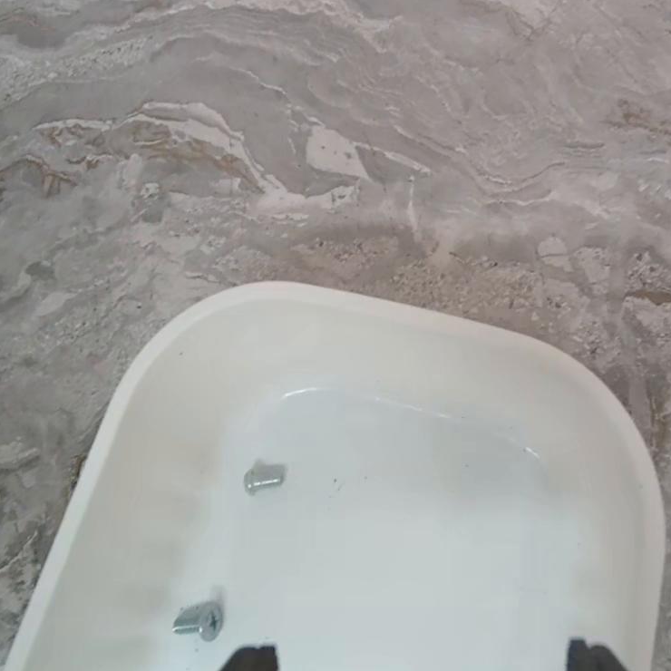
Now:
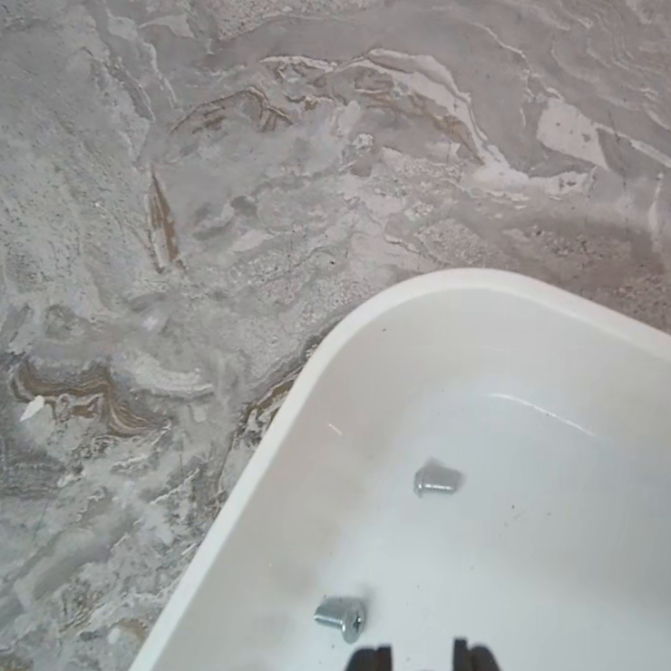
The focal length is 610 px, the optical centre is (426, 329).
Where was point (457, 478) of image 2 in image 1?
[281, 470]
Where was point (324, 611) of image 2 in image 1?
[180, 621]
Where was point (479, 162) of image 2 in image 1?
[260, 191]
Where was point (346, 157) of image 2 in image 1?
[136, 207]
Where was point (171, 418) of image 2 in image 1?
out of view
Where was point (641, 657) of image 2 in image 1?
[455, 570]
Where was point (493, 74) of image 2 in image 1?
[259, 112]
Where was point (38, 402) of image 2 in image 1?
out of view
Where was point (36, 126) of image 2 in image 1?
out of view
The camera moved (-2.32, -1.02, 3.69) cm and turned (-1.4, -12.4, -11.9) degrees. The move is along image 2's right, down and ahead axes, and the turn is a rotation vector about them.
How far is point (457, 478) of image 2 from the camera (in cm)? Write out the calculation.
Match in image 1: (281, 470)
Lens distortion: small, but non-square pixels can throw off triangulation
Depth by eye ≈ 21.4 cm
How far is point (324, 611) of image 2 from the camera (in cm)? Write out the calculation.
Match in image 1: (180, 621)
Lens distortion: small, but non-square pixels can throw off triangulation
Depth by eye ≈ 21.0 cm
